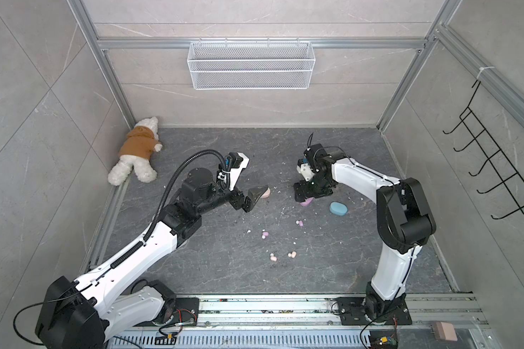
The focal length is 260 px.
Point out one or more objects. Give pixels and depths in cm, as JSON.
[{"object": "white wire mesh basket", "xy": [297, 58], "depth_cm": 94.1}, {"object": "white teddy bear brown hoodie", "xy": [139, 143], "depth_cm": 107.0}, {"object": "black wire hook rack", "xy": [468, 117], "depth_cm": 78.5}]
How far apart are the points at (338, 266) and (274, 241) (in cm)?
21.7
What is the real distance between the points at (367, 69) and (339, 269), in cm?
76.2
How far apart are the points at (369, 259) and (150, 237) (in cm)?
71.1
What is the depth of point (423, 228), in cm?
51.7
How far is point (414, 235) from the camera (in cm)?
51.3
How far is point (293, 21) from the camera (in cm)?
89.3
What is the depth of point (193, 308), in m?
0.747
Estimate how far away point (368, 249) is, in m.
0.871
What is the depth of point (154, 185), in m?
1.027
